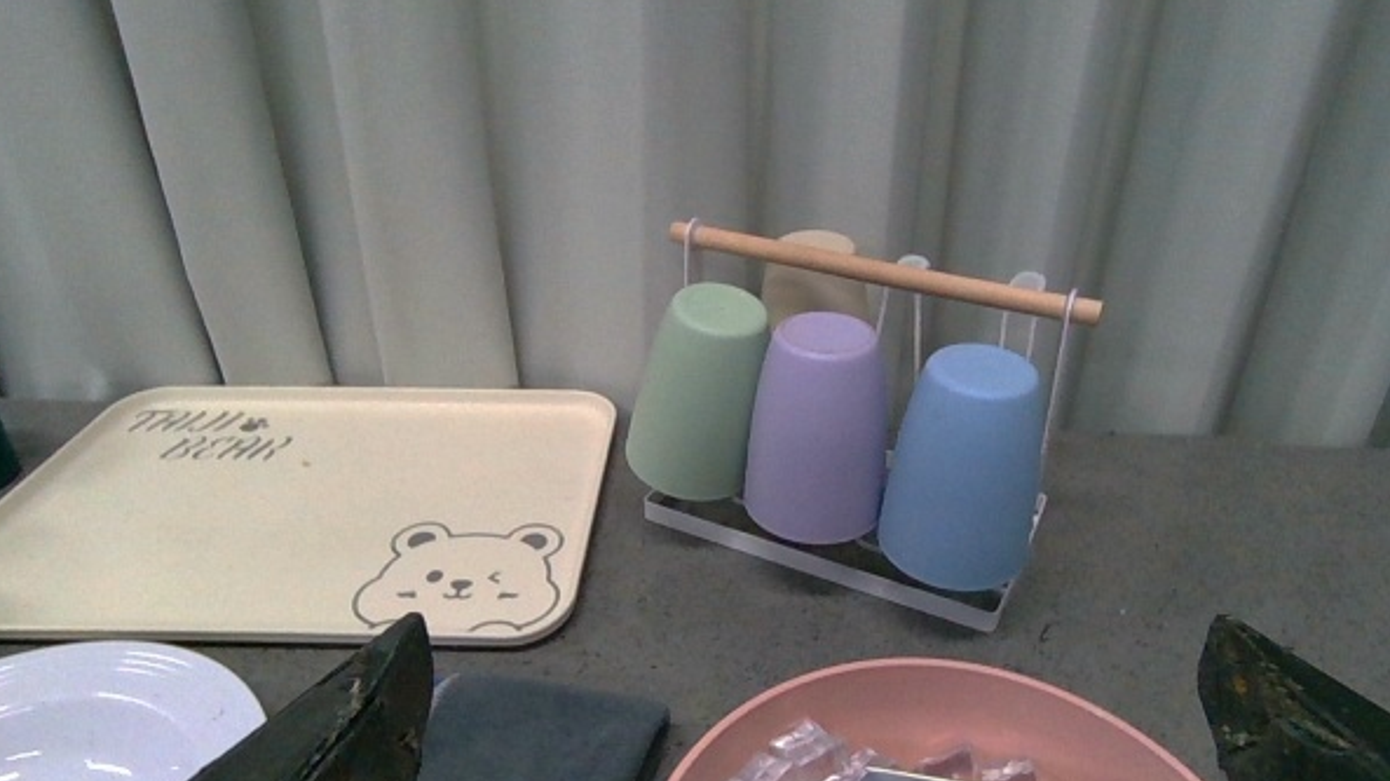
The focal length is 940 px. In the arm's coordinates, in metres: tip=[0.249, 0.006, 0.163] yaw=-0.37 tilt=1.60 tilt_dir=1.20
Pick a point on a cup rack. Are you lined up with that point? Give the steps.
Cup rack: at (884, 273)
Going straight down, the gripper lands: below the picture
Error right in the picture: about 0.079 m
Error up in the picture: about 0.421 m
Picture right, in the arm's axes = (cos(yaw), sin(yaw)) = (cos(-0.37), sin(-0.37)) = (0.932, -0.362)
Picture up, in the arm's axes = (-sin(yaw), cos(yaw)) = (0.362, 0.932)
Move = error right * picture right + error up * picture up = 0.079 * (0.932, -0.362) + 0.421 * (0.362, 0.932) = (0.226, 0.364) m
New position = tip + move = (0.249, 0.006) + (0.226, 0.364) = (0.475, 0.370) m
Length of the move = sqrt(0.226^2 + 0.364^2) = 0.428 m
Lined up (within 0.02 m)? 0.428 >= 0.02, so no
